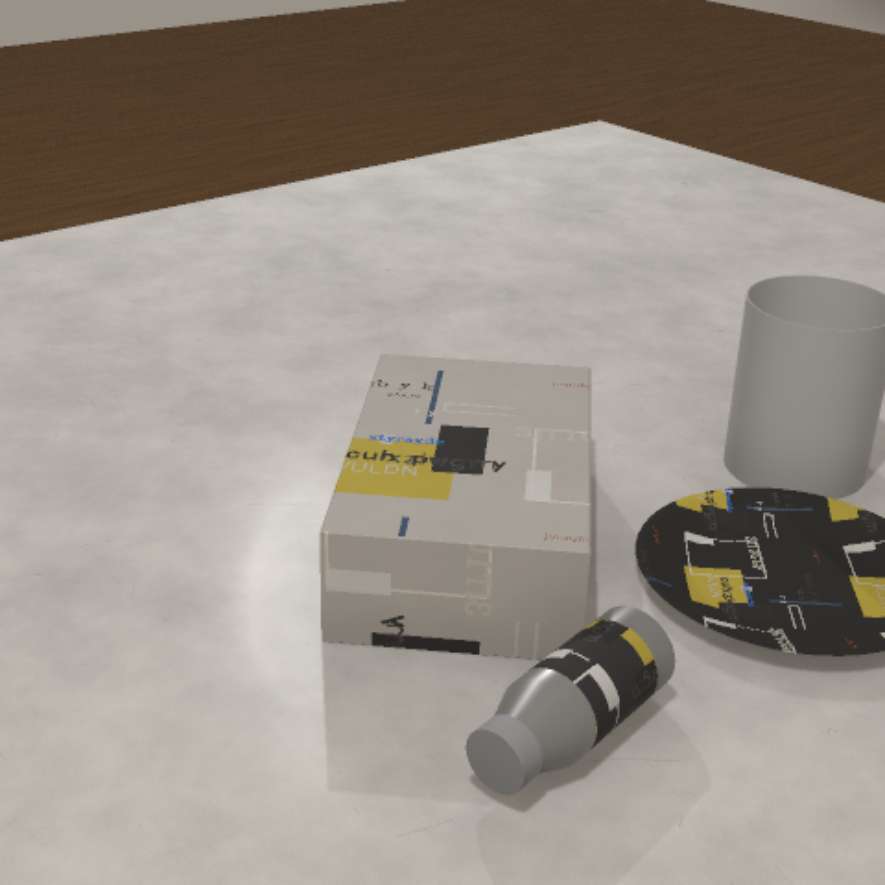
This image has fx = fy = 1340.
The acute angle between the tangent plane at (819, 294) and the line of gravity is 0 deg.
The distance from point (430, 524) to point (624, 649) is 0.109 m.
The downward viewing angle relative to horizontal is 28 deg.
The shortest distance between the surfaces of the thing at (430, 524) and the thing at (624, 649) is 0.006 m.
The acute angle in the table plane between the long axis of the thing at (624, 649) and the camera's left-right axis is 50 deg.
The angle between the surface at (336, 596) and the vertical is 0 deg.
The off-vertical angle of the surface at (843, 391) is 0 deg.
